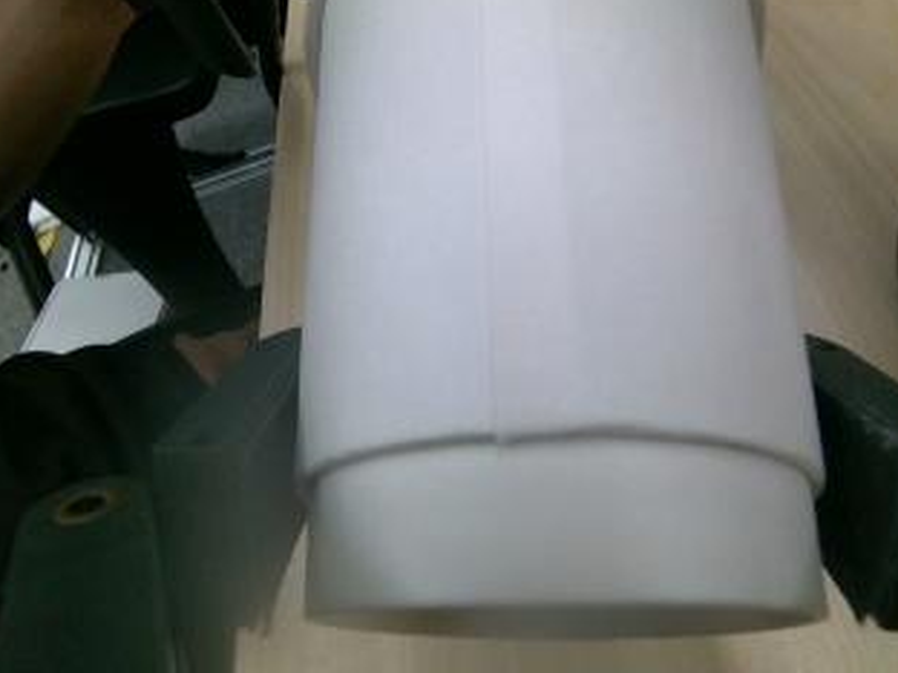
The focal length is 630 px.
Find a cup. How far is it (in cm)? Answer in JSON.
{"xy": [554, 271], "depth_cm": 5.7}
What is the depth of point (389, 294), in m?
0.061
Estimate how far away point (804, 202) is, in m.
0.207
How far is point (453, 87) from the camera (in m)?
0.064
